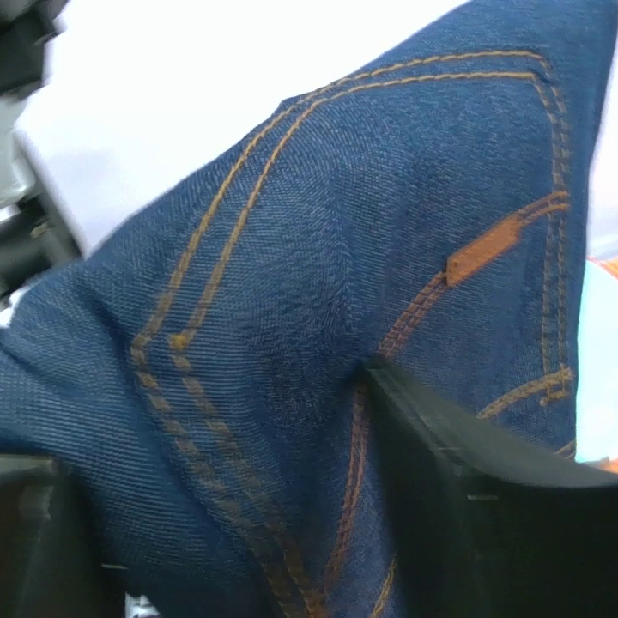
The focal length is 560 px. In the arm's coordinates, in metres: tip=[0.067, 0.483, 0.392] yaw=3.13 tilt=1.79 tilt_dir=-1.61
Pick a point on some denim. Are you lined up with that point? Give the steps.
Denim: at (375, 234)
Going straight down, the gripper lands at: (261, 370)
Gap right in the picture: about 0.031 m
Gap up in the picture: about -0.004 m
Picture right, in the arm's axes = (cos(yaw), sin(yaw)) = (cos(3.13), sin(3.13)) = (-1.000, 0.012)
Picture up, in the arm's axes = (-sin(yaw), cos(yaw)) = (-0.012, -1.000)
Move = gap right * picture right + gap up * picture up = 0.031 * (-1.000, 0.012) + (-0.004) * (-0.012, -1.000) = (-0.031, 0.004) m
Target = tip + move = (0.067, 0.483) + (-0.031, 0.004) = (0.036, 0.487) m
Length of the move = sqrt((-0.031)^2 + 0.004^2) = 0.031 m
Lined up (within 0.02 m)? 0.031 >= 0.02, so no
